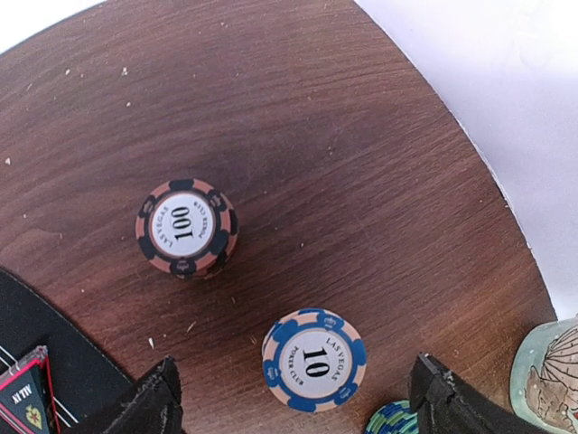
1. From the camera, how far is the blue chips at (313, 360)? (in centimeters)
10.6
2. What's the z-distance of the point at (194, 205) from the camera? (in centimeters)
12.0
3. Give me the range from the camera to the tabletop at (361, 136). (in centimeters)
18.9
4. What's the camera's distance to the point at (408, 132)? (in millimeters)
196
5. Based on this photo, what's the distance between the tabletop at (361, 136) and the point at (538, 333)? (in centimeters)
18.1
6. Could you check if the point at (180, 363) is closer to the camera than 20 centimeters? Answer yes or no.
yes
